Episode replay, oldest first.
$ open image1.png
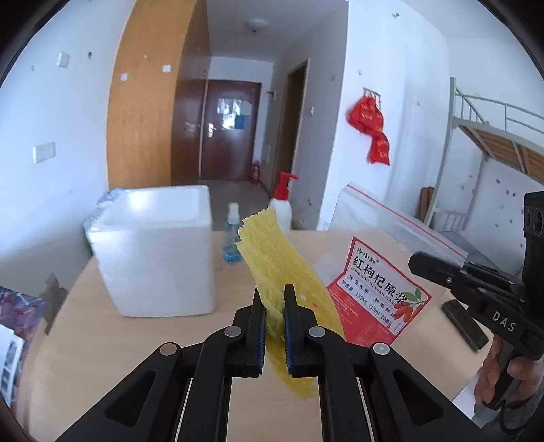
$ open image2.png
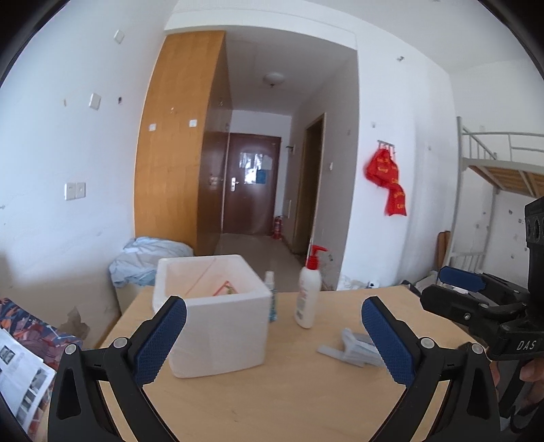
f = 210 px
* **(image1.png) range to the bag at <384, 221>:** 17 centimeters
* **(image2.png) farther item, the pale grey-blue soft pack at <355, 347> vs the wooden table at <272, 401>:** the pale grey-blue soft pack
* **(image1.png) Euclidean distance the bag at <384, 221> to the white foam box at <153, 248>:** 25 centimeters
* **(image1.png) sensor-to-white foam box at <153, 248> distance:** 22 centimeters
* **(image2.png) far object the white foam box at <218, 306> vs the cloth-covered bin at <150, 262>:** the cloth-covered bin
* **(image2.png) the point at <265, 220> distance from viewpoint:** 424 centimeters
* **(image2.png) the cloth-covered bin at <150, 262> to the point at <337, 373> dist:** 133 centimeters
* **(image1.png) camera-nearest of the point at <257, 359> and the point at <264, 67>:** the point at <257, 359>
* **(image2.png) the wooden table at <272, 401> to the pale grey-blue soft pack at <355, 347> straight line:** 18 centimeters
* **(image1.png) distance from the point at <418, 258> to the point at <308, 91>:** 234 centimeters
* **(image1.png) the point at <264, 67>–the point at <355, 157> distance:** 303 centimeters
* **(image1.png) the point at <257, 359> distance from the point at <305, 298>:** 5 centimeters
